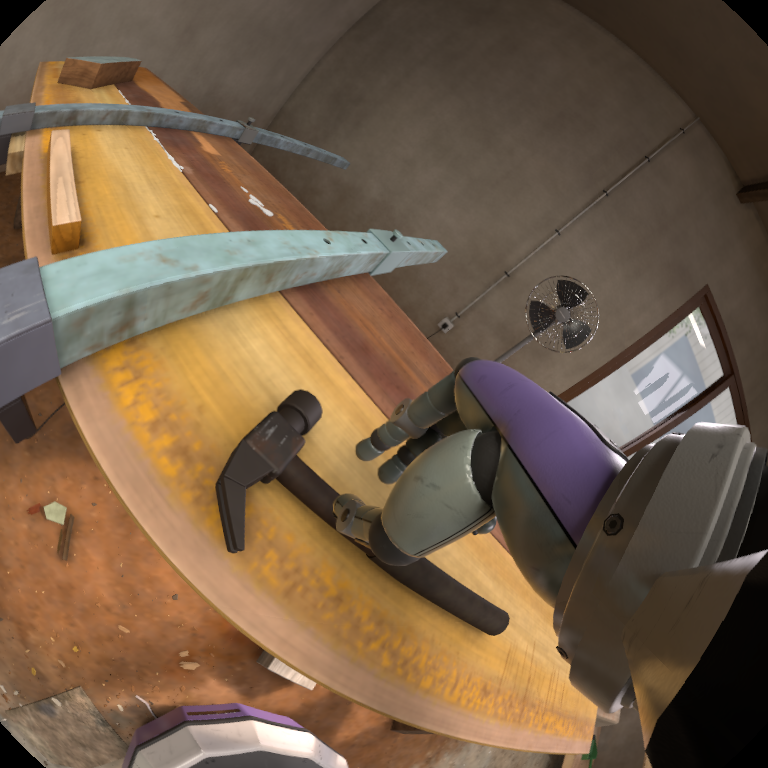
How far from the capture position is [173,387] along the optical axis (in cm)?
17.2

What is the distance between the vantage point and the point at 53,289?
3.61 inches

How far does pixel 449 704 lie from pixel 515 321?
6.762 feet

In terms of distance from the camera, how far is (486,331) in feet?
6.638

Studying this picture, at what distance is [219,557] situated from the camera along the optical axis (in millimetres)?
137

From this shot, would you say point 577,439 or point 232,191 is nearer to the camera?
point 577,439

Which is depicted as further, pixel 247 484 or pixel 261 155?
pixel 261 155

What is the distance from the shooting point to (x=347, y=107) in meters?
1.673

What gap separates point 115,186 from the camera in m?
0.198

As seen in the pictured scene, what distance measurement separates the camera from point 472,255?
185.3cm

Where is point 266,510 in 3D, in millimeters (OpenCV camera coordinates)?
(-74, 80, 174)

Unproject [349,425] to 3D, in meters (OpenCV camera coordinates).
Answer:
(-0.030, 0.036, 0.266)

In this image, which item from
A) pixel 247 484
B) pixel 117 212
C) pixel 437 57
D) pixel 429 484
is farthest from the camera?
pixel 437 57

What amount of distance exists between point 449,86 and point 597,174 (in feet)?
3.740

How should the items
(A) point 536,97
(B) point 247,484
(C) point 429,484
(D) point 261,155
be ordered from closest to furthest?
(C) point 429,484 → (B) point 247,484 → (A) point 536,97 → (D) point 261,155

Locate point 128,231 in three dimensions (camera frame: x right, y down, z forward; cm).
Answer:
(-24.0, -14.3, 19.4)

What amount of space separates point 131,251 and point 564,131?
7.427 feet

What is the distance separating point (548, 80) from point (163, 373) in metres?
2.480

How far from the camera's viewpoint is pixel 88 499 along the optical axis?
1.736 ft

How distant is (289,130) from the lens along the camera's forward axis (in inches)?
75.10

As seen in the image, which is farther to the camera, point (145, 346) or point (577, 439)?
point (145, 346)

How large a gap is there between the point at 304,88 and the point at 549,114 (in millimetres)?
1943

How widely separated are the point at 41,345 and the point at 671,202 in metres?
2.520
